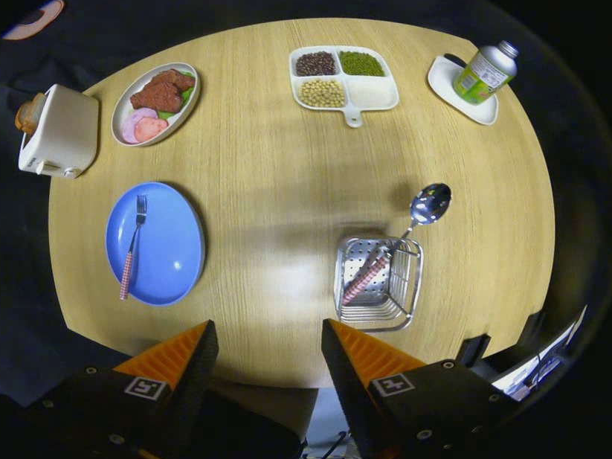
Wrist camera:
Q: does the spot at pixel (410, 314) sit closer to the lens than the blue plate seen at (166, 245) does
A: yes
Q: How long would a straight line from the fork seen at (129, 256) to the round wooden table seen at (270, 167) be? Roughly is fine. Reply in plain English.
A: That's roughly 27 centimeters.
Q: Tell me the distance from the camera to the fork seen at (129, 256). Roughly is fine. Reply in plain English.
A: Looks like 31 centimeters.
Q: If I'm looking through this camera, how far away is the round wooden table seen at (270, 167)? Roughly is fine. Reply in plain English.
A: The round wooden table seen at (270, 167) sits about 31 centimeters away.
